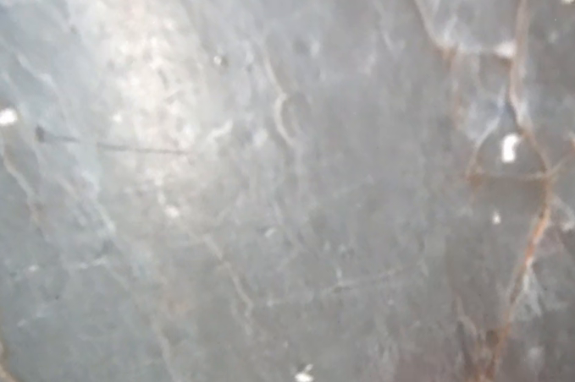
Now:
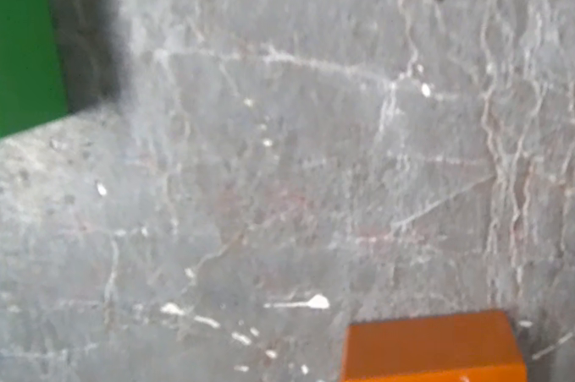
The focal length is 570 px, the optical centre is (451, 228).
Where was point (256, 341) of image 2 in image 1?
out of view
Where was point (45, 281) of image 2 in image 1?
out of view
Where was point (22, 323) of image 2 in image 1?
out of view
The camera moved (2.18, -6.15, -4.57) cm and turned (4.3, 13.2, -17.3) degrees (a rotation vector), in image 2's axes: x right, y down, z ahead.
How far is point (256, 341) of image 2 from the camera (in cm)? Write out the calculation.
Same point in image 1: out of view, so can't triangulate
Estimated depth ≈ 11.0 cm
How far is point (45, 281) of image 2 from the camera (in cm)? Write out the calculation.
Same point in image 1: out of view, so can't triangulate
Estimated depth ≈ 10.3 cm
